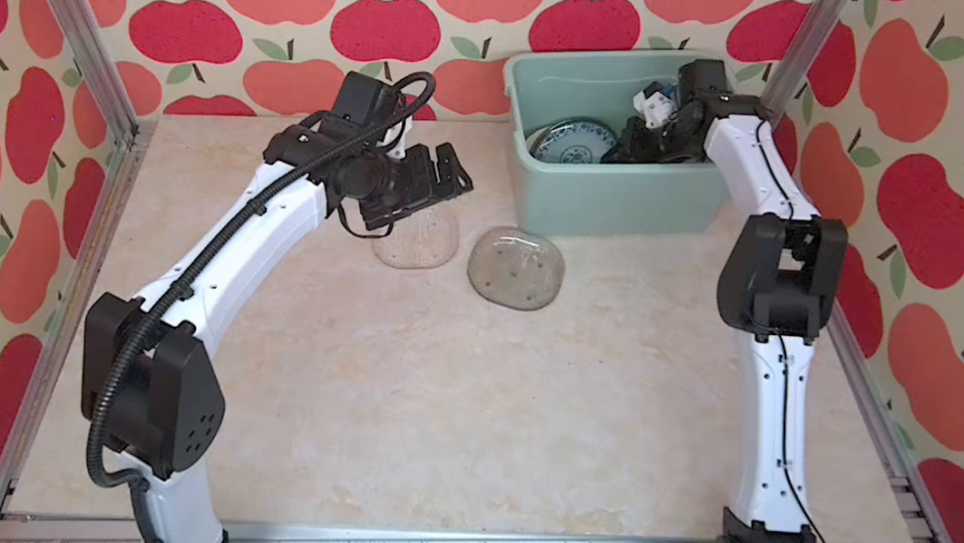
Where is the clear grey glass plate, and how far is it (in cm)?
(511, 267), 104.7 cm
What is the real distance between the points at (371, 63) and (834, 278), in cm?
77.2
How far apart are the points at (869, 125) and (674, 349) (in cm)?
44.1
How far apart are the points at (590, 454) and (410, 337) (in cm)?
28.7
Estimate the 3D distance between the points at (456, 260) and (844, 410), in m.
0.567
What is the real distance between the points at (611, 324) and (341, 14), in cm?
65.0
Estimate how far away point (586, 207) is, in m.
1.078
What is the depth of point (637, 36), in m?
1.139
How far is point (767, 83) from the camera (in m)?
1.198
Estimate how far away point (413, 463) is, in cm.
85.5
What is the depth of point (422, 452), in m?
0.864
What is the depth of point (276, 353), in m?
0.954
